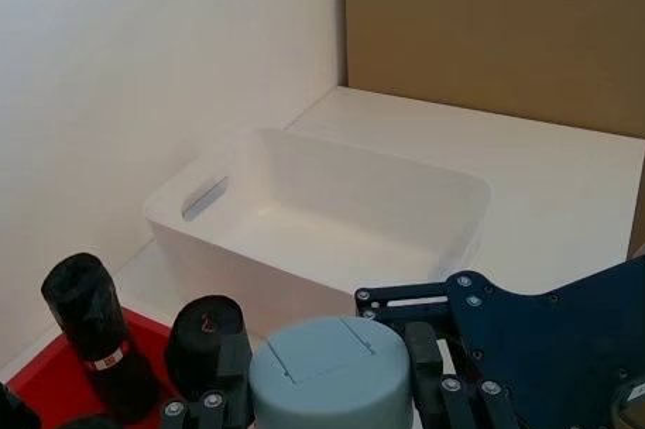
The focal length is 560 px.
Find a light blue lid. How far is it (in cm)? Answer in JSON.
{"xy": [329, 380], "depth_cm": 16.5}
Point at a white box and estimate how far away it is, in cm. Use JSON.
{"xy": [260, 261], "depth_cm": 45.5}
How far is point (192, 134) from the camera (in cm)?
69.9
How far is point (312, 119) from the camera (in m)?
0.899
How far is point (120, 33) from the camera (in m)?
0.569
